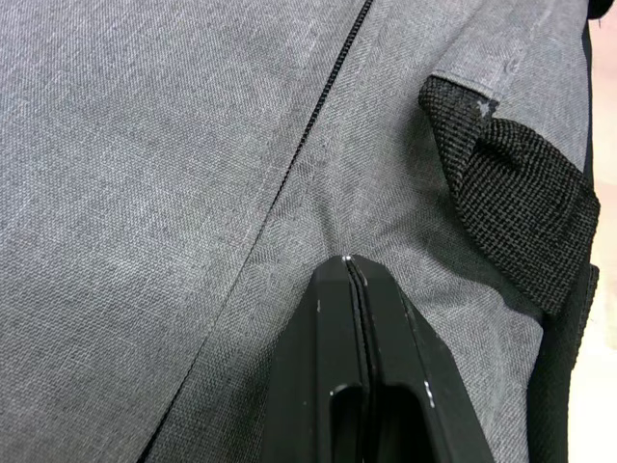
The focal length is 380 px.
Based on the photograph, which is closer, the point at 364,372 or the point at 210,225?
the point at 364,372

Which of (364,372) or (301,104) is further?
(301,104)

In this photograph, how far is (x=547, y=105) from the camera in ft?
0.393

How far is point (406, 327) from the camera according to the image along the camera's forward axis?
0.068 metres

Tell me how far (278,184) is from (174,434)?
6.2 centimetres

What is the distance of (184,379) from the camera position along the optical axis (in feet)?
0.262

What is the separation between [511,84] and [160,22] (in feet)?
0.337

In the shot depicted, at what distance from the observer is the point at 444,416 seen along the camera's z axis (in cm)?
5.6

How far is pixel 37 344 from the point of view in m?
0.074

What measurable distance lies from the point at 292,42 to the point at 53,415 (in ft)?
0.348

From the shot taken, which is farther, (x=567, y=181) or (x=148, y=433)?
(x=567, y=181)

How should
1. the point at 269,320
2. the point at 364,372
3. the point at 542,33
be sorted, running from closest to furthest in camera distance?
the point at 364,372 → the point at 269,320 → the point at 542,33

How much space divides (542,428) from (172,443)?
0.084 meters

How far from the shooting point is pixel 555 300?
9.9cm

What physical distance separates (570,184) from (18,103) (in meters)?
0.143

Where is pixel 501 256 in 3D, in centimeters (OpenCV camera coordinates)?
(5.0, 0.7, 9.8)

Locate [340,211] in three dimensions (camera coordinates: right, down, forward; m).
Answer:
(0.009, -0.005, 0.104)

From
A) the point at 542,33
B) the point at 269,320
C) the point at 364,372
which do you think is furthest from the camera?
the point at 542,33

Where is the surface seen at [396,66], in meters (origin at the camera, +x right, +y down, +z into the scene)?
(0.027, -0.050, 0.115)

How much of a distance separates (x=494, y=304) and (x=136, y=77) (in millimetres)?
111

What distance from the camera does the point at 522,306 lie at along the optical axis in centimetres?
10.5

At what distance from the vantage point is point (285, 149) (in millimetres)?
103

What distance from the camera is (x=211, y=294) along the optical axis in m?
0.087
